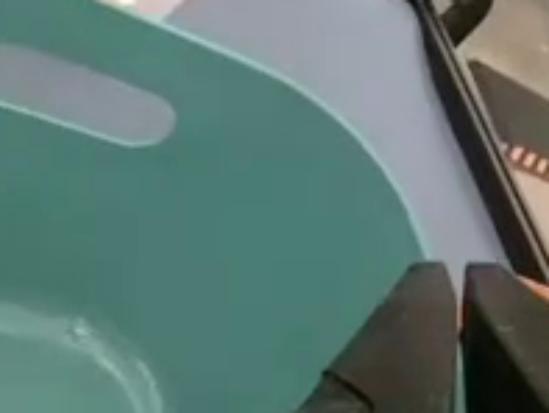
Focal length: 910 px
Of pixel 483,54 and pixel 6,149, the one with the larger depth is pixel 483,54.
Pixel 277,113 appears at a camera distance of twenty-seven centimetres.
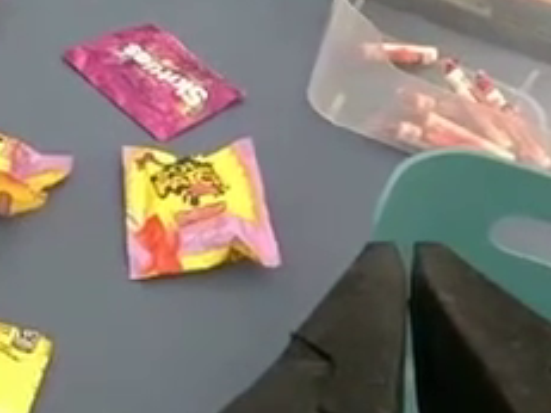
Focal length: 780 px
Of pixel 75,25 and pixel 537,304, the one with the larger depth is pixel 75,25.
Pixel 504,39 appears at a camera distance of fifty-eight centimetres.
